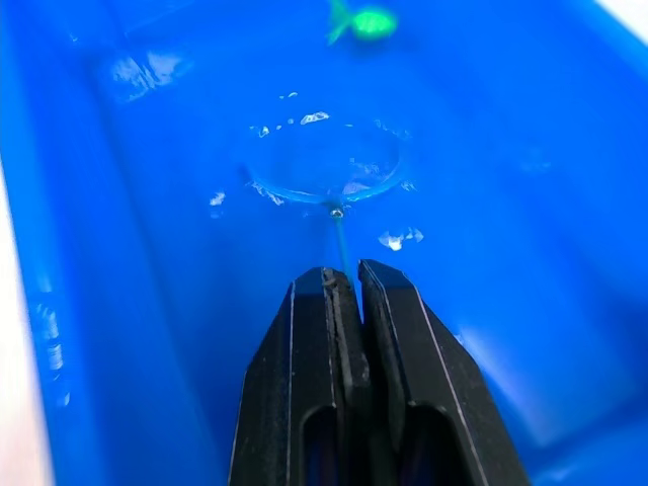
### what depth is point (380,160) at
Answer in a sentence.
That's 181mm.

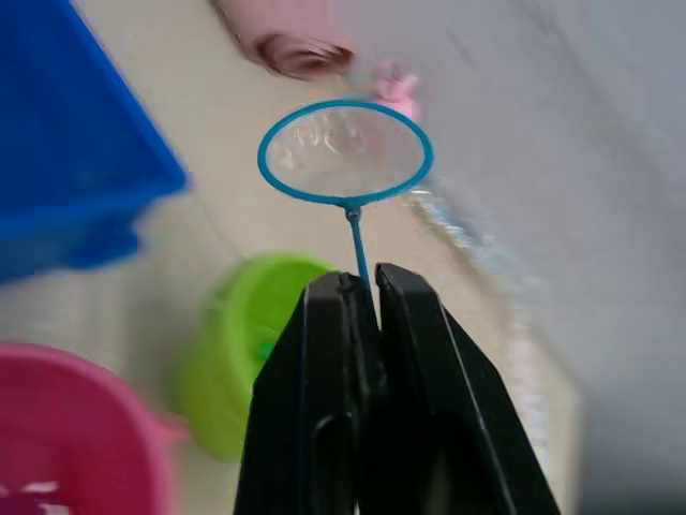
### what depth is point (268,174) at
Answer in a sentence.
That's 188mm.

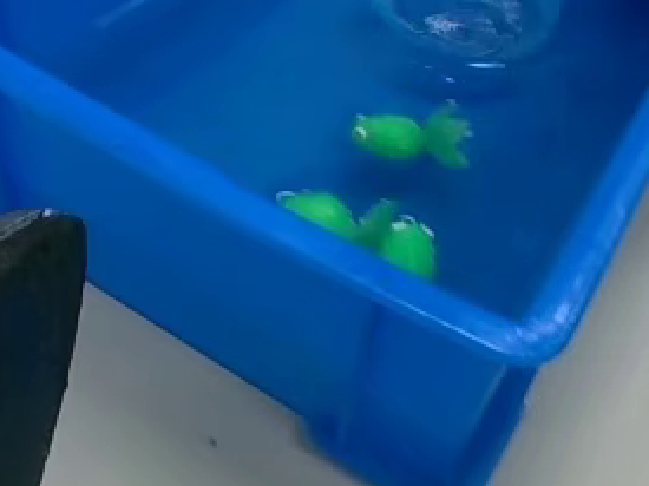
### what depth is point (178,416) at
Answer in a sentence.
That's 237mm.

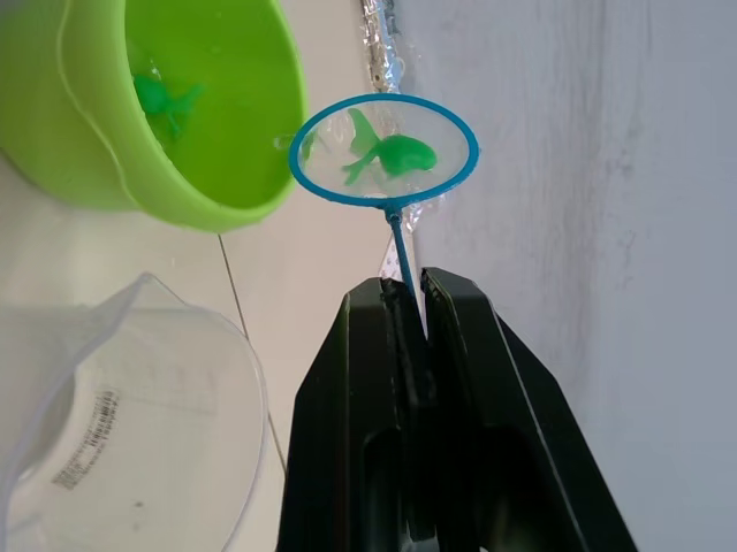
### what depth is point (652,222) at
Answer in a sentence.
That's 617mm.

